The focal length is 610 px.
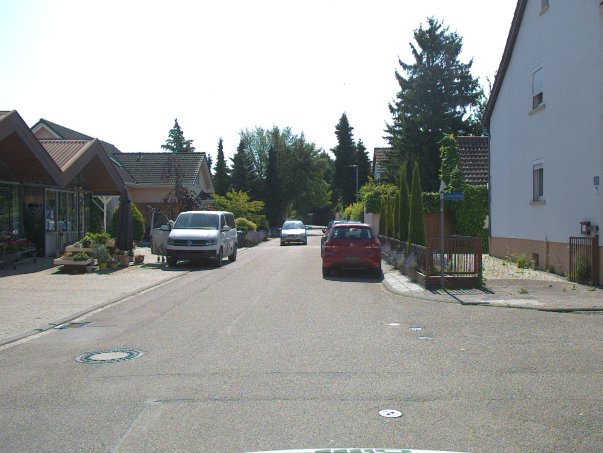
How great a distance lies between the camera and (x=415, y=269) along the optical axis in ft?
51.9

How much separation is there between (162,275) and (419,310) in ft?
33.4

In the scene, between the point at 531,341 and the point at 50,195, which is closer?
the point at 531,341

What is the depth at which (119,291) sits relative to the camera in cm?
1495

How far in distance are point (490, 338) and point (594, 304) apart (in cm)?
449

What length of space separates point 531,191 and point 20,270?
54.8ft

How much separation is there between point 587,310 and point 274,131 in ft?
184

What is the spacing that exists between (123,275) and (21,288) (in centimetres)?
414

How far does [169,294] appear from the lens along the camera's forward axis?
14.1 metres

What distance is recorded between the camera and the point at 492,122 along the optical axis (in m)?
23.3

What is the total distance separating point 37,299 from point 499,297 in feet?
32.3

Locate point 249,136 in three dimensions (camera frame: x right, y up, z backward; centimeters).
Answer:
(-570, 939, -6690)

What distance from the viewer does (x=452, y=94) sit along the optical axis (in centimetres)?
5375

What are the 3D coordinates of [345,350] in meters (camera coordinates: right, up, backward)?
(0.52, -1.40, -7.22)

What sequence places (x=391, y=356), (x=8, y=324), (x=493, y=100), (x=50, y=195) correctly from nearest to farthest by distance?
1. (x=391, y=356)
2. (x=8, y=324)
3. (x=493, y=100)
4. (x=50, y=195)

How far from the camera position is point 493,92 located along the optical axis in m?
22.3

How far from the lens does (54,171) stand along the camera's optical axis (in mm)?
21409

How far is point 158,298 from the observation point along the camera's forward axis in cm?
1333

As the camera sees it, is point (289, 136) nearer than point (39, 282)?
No

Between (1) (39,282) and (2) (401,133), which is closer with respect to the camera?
(1) (39,282)

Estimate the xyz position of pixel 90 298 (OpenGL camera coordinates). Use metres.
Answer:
(-4.60, -1.50, -13.53)

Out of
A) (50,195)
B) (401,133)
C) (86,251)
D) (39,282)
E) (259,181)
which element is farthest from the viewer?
(259,181)

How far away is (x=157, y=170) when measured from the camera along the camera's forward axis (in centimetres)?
4617
